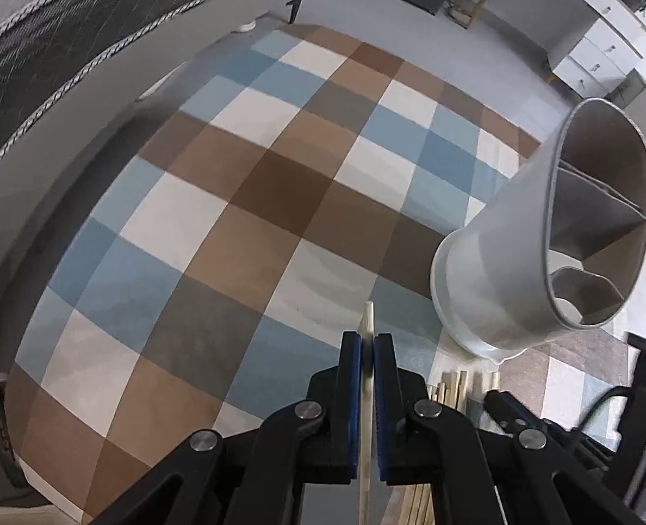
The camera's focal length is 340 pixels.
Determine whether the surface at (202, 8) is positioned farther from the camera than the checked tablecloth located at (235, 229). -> Yes
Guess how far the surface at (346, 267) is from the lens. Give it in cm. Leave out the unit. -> 24.9
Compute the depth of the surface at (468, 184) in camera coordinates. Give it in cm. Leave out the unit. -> 31.8
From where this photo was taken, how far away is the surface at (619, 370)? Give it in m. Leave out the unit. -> 0.273
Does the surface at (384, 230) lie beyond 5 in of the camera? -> Yes
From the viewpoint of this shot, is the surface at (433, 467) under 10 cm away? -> Yes
